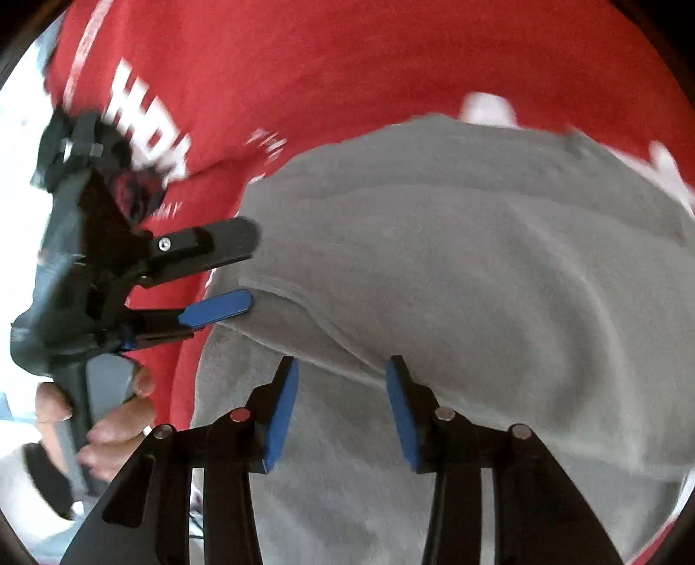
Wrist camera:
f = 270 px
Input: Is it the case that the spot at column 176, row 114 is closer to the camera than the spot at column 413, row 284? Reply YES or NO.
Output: NO
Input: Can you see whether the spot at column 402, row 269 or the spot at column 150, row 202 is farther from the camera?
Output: That would be the spot at column 150, row 202.
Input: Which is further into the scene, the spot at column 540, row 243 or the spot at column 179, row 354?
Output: The spot at column 179, row 354, I'd say.
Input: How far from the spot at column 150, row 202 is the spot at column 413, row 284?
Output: Close to 52.3 cm.
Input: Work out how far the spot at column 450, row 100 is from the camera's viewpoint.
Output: Roughly 15.9 cm from the viewpoint.
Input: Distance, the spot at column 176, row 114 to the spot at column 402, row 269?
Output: 38.3 cm
